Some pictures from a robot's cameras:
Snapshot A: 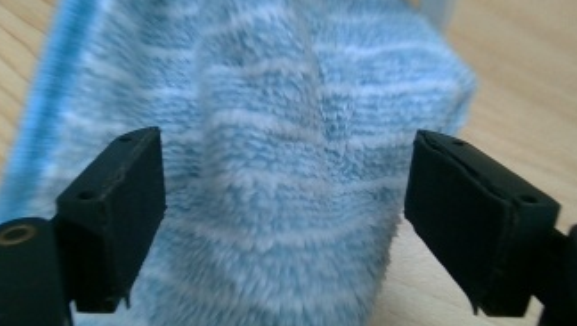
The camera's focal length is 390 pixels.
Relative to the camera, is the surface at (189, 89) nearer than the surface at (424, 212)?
No
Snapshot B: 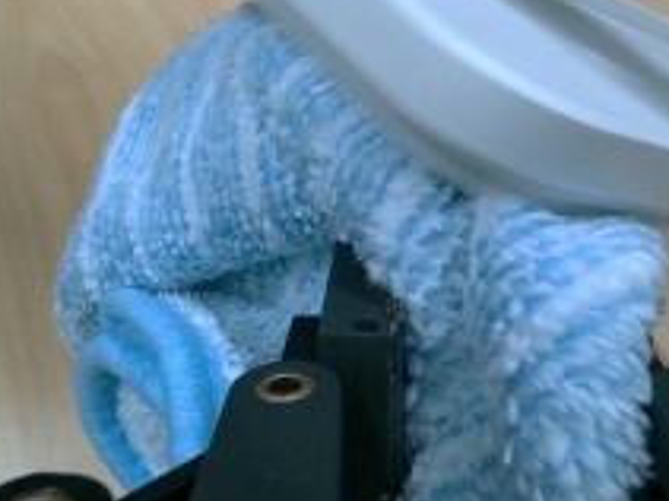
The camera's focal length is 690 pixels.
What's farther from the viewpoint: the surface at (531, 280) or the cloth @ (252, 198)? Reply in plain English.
The farther one is the cloth @ (252, 198).
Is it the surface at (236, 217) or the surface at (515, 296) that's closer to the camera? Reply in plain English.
The closer one is the surface at (515, 296).
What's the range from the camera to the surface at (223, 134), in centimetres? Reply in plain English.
Close to 10.7 centimetres.
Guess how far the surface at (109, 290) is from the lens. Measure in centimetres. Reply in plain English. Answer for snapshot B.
Its depth is about 13.8 centimetres.
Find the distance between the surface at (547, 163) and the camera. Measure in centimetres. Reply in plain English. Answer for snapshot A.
Close to 15.9 centimetres.
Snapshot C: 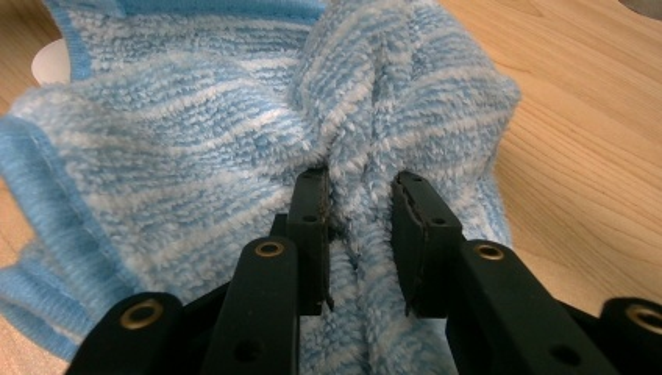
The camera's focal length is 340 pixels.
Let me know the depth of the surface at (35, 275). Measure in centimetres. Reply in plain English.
Roughly 8.3 centimetres from the viewpoint.
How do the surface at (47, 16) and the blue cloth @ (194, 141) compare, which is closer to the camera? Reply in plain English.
The blue cloth @ (194, 141) is closest.
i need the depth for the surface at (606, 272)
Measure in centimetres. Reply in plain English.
The surface at (606, 272) sits about 12.9 centimetres away.
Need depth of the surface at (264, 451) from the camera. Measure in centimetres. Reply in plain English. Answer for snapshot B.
I'd estimate 6.5 centimetres.
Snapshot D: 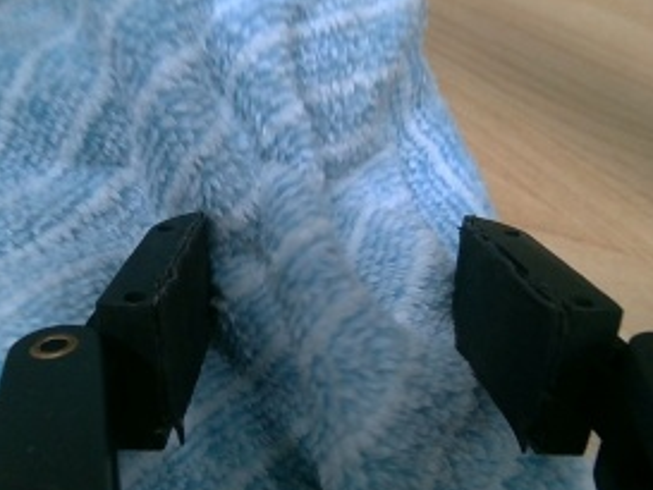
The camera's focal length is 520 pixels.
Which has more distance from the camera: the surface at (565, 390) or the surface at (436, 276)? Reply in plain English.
The surface at (436, 276), I'd say.
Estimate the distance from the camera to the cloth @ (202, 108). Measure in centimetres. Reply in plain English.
The depth is 10.6 centimetres.
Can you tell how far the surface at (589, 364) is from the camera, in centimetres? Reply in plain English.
Around 7.2 centimetres.
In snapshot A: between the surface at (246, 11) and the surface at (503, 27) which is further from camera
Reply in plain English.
The surface at (503, 27) is more distant.
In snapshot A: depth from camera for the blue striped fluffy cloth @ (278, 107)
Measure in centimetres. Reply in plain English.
12.3 centimetres, roughly.
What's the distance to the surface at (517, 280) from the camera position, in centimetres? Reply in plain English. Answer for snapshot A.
About 7.4 centimetres.
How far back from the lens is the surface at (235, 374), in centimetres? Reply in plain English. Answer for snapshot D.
9.5 centimetres or so.
